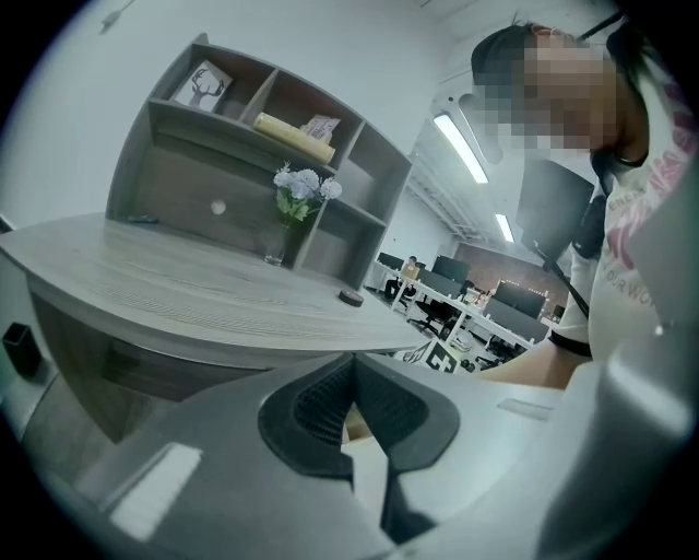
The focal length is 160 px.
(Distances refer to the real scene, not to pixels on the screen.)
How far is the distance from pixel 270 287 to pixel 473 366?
2.693 metres

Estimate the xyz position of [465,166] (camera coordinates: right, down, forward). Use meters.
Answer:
(1.888, -1.772, 2.122)

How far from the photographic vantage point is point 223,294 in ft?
0.758

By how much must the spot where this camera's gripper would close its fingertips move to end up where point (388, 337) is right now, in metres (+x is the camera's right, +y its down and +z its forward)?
(0.074, 0.090, 0.241)

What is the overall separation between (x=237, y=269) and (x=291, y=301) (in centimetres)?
16.2

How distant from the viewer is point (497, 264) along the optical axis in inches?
145.00

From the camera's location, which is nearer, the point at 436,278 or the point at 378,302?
the point at 378,302

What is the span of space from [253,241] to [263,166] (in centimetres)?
25.3

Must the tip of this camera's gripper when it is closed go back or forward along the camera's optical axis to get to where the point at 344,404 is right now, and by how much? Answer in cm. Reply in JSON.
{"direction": "back", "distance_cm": 2.1}

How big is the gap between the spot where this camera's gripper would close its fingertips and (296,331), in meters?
0.161

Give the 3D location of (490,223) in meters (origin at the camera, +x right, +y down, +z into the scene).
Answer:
(3.411, -1.227, 3.244)

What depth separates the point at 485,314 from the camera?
5.591 feet

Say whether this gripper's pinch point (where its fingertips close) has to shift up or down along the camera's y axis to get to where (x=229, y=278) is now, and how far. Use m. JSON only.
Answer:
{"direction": "up", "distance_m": 0.044}

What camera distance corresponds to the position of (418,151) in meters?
2.348

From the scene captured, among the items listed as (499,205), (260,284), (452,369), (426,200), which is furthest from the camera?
(426,200)

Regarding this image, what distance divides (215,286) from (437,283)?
2.695 meters

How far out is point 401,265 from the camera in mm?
3178

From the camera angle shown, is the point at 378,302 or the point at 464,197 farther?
the point at 464,197

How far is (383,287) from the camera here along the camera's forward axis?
400.3 cm

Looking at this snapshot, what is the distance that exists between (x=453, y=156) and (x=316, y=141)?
2.863m

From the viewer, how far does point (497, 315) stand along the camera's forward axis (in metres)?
1.580

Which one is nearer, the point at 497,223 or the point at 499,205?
the point at 499,205

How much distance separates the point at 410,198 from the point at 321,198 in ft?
12.903

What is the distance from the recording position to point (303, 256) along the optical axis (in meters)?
0.494

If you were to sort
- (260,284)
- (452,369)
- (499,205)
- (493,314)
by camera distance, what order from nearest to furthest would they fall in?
1. (452,369)
2. (260,284)
3. (493,314)
4. (499,205)

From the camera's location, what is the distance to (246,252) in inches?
19.87

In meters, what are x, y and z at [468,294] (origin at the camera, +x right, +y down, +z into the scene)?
(1.640, 0.298, 2.037)
